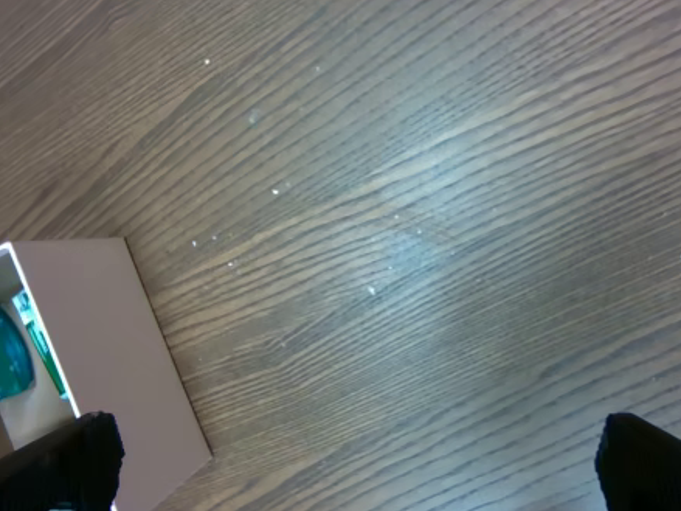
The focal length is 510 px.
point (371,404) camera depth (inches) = 13.9
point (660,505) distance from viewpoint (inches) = 3.0
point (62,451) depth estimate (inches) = 3.1
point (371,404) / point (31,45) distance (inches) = 15.5
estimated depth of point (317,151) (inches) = 13.9
